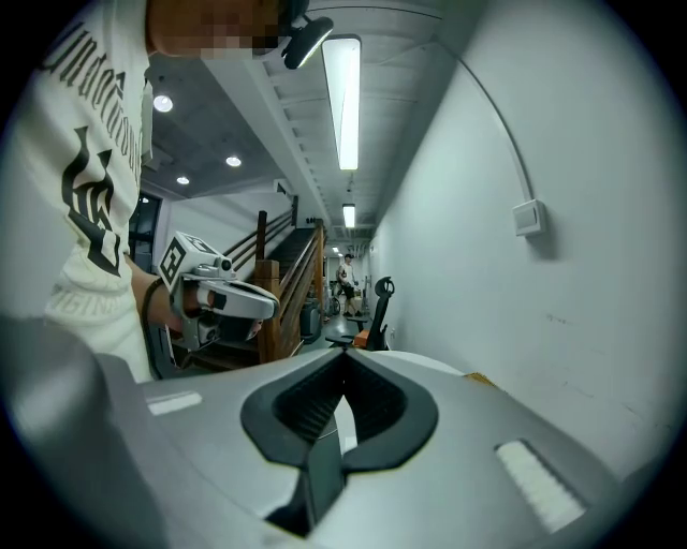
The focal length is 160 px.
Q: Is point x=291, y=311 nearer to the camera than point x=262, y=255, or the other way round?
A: Depth-wise, of point x=262, y=255 and point x=291, y=311, the nearer is point x=291, y=311.
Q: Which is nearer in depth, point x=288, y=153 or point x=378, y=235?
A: The nearer to the camera, of point x=288, y=153 and point x=378, y=235, is point x=288, y=153.
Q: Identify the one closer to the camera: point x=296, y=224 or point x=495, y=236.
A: For point x=296, y=224 versus point x=495, y=236, closer to the camera is point x=495, y=236.
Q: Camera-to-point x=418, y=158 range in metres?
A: The range from the camera to point x=418, y=158 is 1.1 m.
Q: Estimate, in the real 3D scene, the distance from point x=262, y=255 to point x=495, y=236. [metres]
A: distance from point x=262, y=255 to point x=495, y=236 is roughly 3.9 m
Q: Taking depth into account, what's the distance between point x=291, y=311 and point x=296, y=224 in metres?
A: distance from point x=291, y=311 to point x=296, y=224 is roughly 4.4 m
